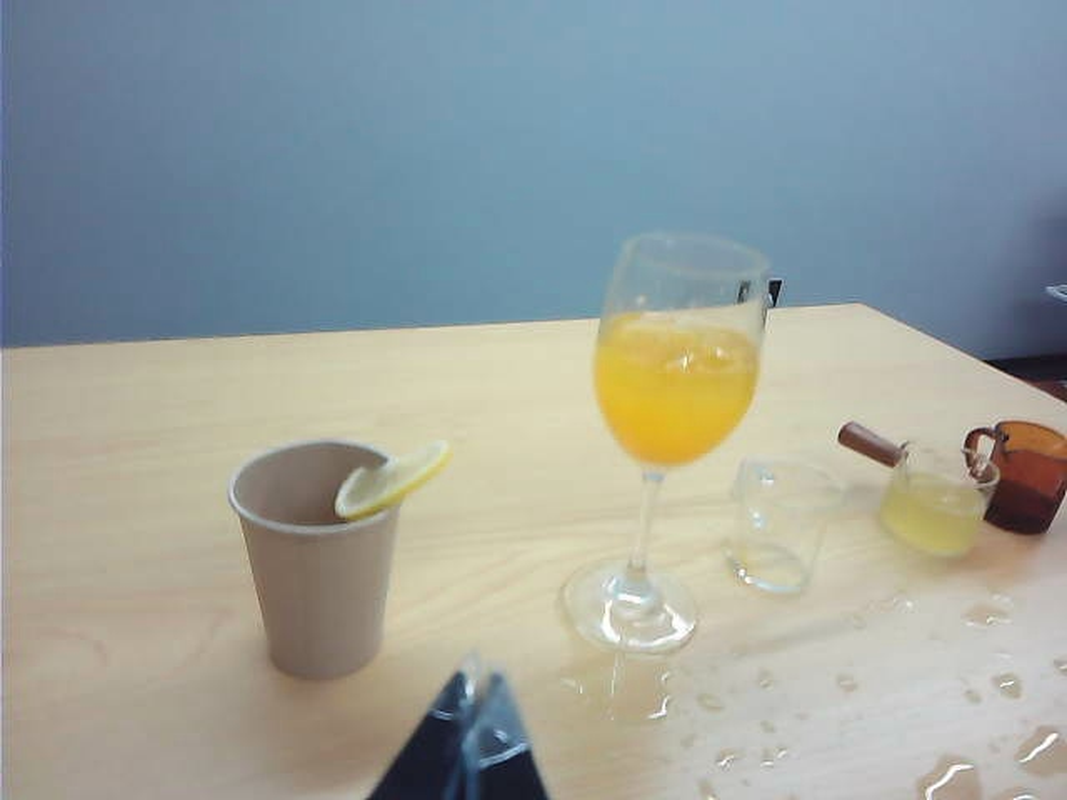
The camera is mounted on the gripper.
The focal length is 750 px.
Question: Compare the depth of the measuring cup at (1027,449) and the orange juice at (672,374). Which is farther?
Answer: The measuring cup

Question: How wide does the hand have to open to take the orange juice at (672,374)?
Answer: Approximately 7.1 cm

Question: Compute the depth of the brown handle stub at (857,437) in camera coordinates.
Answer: Approximately 54.1 cm

